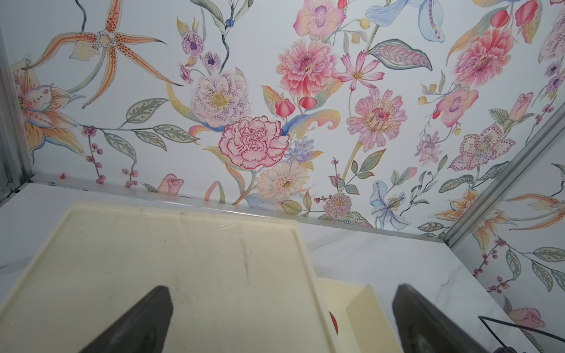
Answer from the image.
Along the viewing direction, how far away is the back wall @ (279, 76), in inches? ~18.2 inches
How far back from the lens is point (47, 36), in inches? ~14.5 inches
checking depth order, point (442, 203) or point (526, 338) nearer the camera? point (526, 338)
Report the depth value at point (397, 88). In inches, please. ~20.4 inches
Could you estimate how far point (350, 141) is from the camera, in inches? ~22.6 inches
